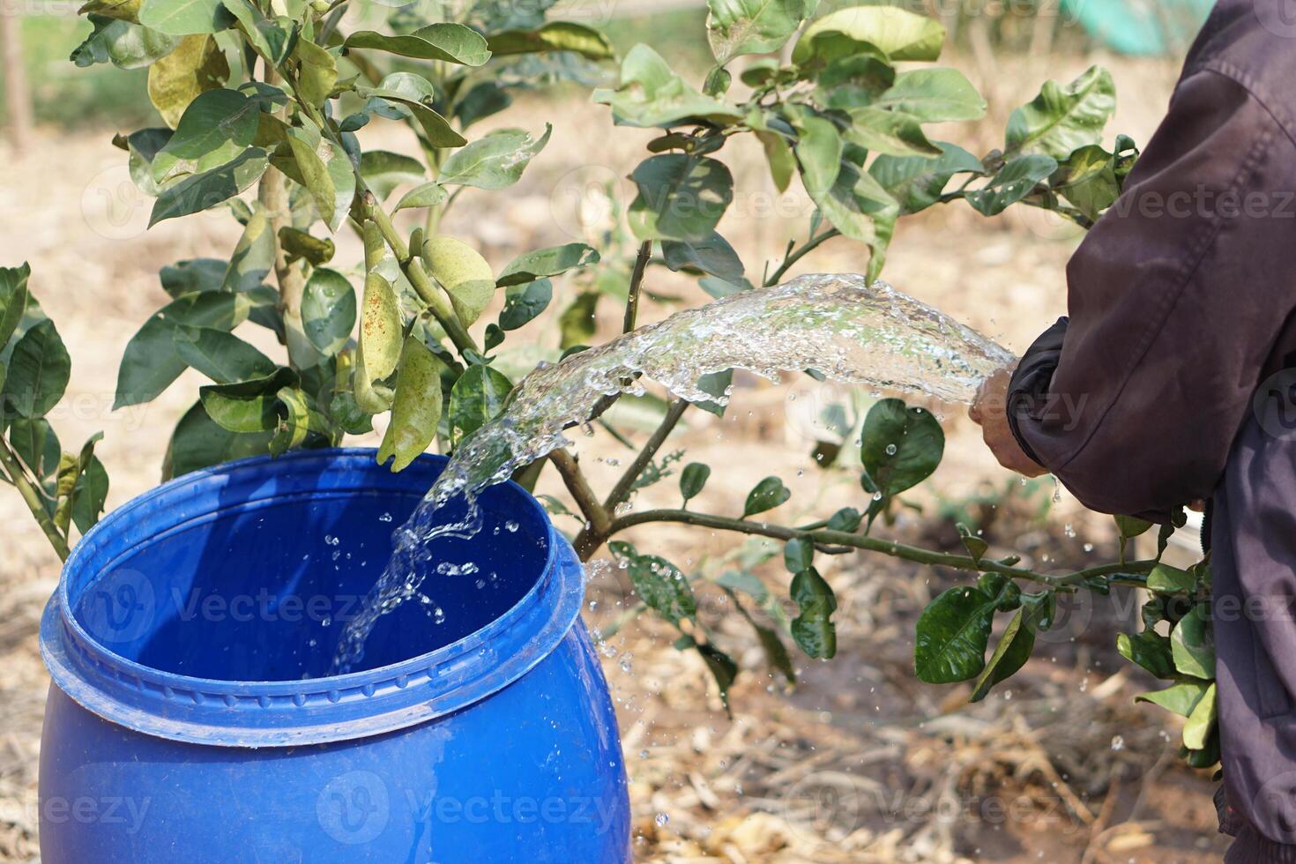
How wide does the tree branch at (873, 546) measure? roughly 0.01 metres
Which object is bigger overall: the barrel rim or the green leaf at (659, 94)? the barrel rim
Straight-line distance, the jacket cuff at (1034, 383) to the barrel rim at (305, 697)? roughly 0.61 metres
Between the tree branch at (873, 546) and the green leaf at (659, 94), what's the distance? roughly 0.51 metres
